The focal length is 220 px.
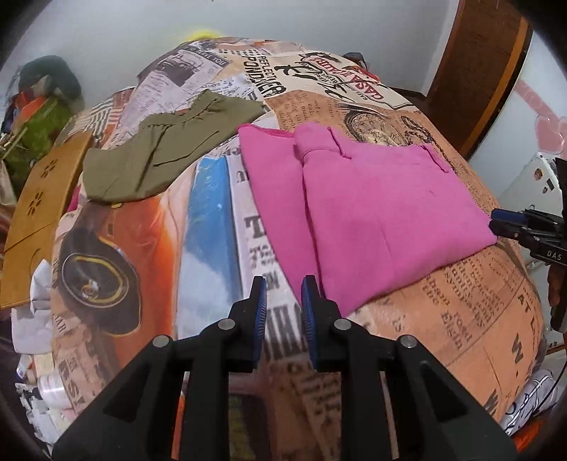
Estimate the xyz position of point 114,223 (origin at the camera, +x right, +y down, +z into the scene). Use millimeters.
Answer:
(-220, -7, 218)

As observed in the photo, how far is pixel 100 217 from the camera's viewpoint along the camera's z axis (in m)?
0.217

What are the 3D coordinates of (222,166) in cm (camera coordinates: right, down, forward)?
(-5.9, -6.0, 19.6)

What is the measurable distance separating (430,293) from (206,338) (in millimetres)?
128

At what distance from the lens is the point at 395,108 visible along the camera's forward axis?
37.9 centimetres

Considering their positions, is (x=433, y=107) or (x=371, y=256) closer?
(x=371, y=256)

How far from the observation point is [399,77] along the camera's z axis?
59.16 inches

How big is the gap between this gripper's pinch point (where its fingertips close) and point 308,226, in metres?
0.041

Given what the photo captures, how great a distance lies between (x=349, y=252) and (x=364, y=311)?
0.114 ft

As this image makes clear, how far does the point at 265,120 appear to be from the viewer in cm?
24.2

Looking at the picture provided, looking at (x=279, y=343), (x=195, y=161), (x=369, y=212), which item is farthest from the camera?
(x=195, y=161)

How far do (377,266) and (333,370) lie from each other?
0.067 meters

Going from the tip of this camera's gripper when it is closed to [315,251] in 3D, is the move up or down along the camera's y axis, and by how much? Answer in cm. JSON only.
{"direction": "up", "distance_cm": 2.1}

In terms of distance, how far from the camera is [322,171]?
14.8 cm

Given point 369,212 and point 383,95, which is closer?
point 369,212

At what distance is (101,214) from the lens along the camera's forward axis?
221mm

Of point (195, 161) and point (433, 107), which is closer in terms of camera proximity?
point (195, 161)

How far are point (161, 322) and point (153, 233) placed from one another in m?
0.100

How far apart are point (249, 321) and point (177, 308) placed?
0.249 ft

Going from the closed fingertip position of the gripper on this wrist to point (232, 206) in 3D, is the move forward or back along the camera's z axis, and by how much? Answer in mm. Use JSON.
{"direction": "forward", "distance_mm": 33}

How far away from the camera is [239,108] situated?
31.8 cm

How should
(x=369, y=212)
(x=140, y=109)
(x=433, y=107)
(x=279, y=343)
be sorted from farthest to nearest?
(x=433, y=107) > (x=140, y=109) > (x=369, y=212) > (x=279, y=343)

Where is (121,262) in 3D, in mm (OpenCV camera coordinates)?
(-185, 38, 195)

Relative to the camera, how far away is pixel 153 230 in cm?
21.5

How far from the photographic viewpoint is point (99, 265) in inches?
7.34

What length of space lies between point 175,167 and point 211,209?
0.173 metres

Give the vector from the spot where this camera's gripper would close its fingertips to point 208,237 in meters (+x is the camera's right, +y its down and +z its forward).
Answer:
(-0.054, -0.028, 0.019)
